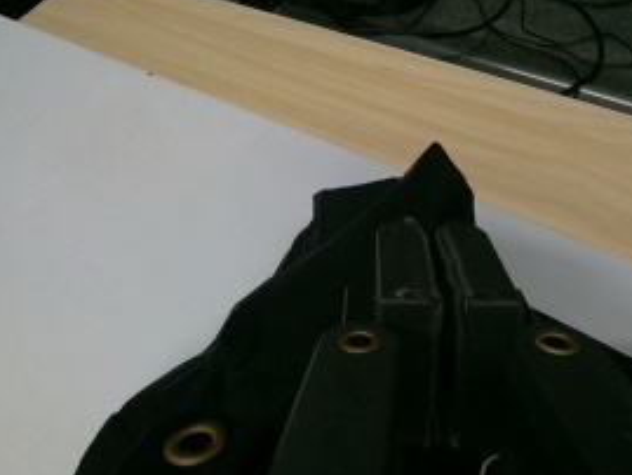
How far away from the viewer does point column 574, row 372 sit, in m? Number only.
0.060
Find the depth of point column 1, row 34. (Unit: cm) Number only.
40.7
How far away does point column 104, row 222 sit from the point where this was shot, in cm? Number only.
28.5
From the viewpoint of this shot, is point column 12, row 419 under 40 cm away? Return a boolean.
true
